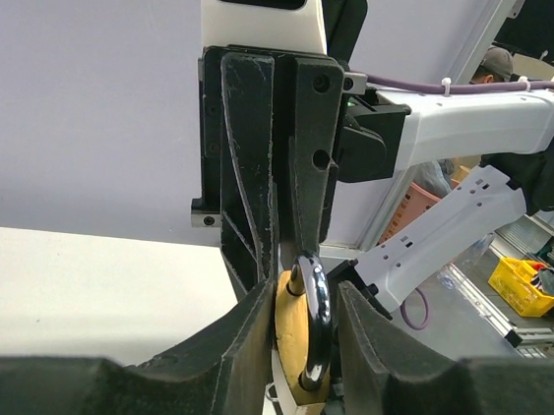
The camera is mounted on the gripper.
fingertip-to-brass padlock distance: 3.3 centimeters
